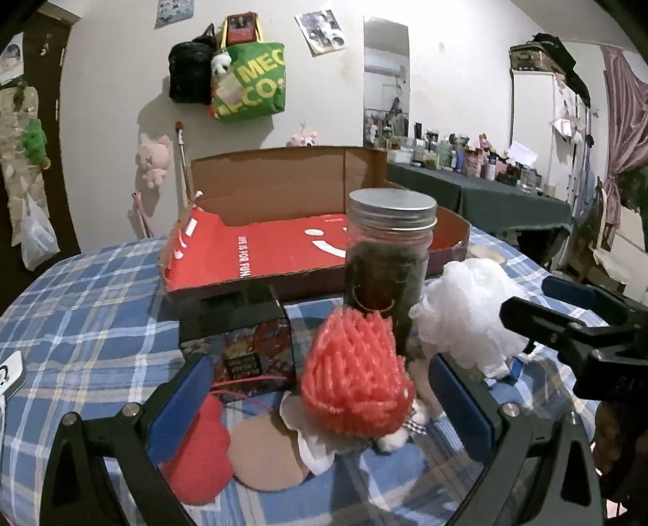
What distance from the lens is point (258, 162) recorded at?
42.6 cm

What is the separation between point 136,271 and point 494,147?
86.63 inches

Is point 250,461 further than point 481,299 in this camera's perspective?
No

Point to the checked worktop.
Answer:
(86, 291)

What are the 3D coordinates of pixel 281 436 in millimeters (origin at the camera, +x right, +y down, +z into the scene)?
(-25, 102, 128)

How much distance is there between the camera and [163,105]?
36.93 inches

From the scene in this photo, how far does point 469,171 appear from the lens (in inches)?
47.33

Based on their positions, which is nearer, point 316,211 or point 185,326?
point 185,326

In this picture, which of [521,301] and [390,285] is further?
[390,285]

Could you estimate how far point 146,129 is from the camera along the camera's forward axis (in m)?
0.962

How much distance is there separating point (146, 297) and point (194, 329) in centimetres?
18.9

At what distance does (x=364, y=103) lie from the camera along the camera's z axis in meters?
1.222

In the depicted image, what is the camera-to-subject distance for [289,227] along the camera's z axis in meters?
0.451

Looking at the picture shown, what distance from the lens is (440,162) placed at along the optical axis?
1.345 meters

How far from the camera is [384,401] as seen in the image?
107 mm

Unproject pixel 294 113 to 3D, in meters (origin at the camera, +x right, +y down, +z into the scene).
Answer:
(-0.146, -0.761, 1.166)

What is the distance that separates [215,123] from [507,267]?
4.277ft

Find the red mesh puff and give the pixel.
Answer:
[355, 376]

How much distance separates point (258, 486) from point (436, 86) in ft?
6.024
